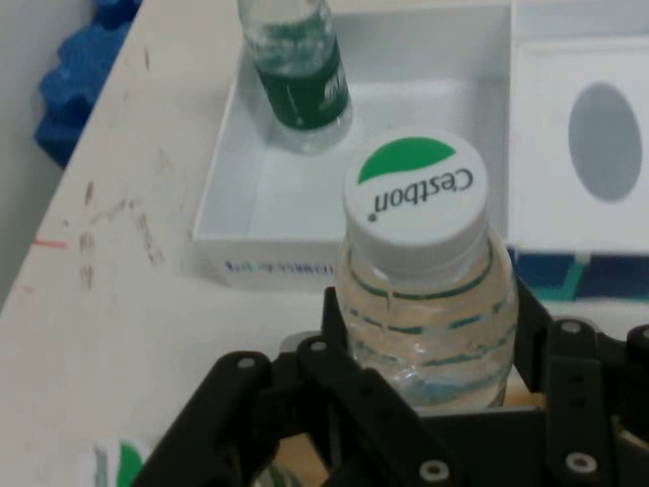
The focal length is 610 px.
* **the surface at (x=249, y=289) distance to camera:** 0.457 m
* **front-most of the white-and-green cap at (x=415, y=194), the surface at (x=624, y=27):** the white-and-green cap at (x=415, y=194)
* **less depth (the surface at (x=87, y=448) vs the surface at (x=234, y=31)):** the surface at (x=87, y=448)
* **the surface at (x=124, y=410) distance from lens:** 0.433 m
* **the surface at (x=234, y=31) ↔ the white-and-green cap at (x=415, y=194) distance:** 0.510 m
